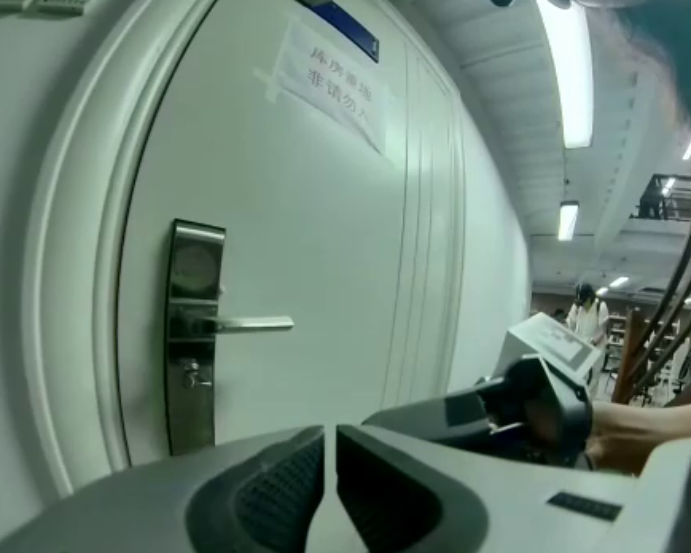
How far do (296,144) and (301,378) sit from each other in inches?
16.22

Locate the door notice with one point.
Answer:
[330,80]

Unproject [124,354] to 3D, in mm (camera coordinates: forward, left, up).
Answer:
(212, 265, -86)

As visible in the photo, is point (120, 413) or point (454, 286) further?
point (454, 286)

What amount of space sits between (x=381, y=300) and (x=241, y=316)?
33.1cm

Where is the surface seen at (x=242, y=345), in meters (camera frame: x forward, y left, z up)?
(0.326, 0.152, -0.100)

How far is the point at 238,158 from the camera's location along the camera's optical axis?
32.0cm

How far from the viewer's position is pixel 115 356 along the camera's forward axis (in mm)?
204

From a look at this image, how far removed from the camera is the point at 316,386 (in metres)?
0.42

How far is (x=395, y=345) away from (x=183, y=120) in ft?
2.06

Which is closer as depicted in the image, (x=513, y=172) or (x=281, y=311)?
(x=281, y=311)

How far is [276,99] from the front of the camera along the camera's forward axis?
0.36m

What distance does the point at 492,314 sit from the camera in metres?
1.40

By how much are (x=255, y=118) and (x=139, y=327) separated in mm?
344

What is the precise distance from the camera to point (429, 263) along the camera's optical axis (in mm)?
722

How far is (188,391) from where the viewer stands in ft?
0.84

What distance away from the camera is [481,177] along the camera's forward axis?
3.919ft

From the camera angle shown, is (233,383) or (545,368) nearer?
(545,368)
